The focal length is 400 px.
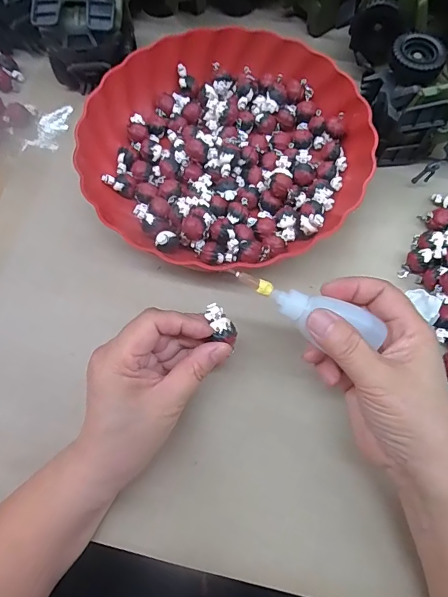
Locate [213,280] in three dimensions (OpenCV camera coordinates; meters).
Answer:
(-0.009, -0.015, 0.351)

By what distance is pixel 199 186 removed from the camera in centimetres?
36.2

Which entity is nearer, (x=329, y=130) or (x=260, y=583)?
(x=260, y=583)

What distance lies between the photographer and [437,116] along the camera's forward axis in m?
0.333

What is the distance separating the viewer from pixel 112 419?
9.34 inches

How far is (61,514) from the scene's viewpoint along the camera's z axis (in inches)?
9.60

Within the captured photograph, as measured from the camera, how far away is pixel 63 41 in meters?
0.381

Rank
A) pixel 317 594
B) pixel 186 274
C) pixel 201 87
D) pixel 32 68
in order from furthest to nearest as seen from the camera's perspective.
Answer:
pixel 32 68
pixel 201 87
pixel 186 274
pixel 317 594

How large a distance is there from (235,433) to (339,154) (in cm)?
26.0

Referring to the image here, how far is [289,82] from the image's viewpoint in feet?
1.317

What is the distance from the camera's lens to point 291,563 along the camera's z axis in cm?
25.9

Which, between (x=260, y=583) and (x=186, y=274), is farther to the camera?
(x=186, y=274)

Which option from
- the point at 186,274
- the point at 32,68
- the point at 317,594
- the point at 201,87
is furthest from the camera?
the point at 32,68

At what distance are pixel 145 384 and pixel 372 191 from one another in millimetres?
271

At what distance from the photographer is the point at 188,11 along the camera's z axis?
478 millimetres

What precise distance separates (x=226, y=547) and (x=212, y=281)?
0.670 ft

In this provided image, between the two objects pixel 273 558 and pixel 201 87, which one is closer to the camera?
pixel 273 558

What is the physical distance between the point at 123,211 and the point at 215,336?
16.3cm

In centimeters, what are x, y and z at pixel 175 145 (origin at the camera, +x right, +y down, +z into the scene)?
(-4.4, -14.0, 38.2)

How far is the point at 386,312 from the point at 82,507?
0.735ft

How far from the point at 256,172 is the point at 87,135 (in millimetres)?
149

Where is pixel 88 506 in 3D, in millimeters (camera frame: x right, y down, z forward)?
(-85, 130, 247)

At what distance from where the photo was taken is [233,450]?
286 mm
